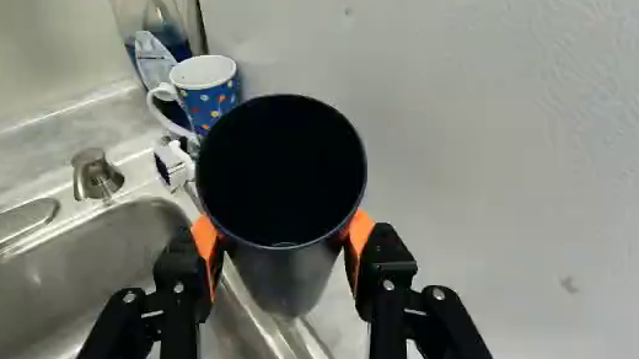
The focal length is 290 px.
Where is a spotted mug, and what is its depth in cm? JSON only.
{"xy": [204, 94], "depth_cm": 36.7}
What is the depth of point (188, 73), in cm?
39.5
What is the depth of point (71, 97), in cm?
43.9
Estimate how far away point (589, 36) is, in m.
0.118
